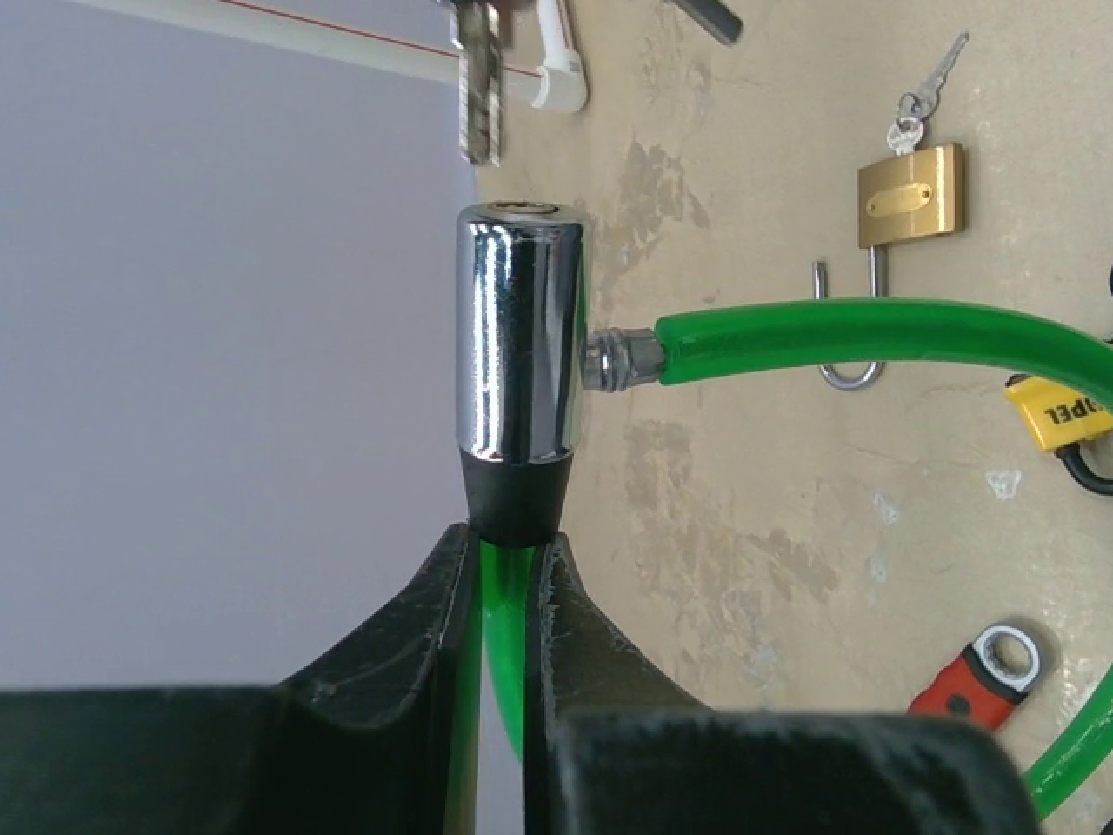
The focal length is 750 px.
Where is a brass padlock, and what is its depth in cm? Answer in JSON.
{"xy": [910, 187], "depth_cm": 39.4}
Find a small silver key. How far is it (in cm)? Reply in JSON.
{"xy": [475, 134], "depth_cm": 11.9}
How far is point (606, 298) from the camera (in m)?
0.642
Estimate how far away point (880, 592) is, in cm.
43.8
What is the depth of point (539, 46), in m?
0.704
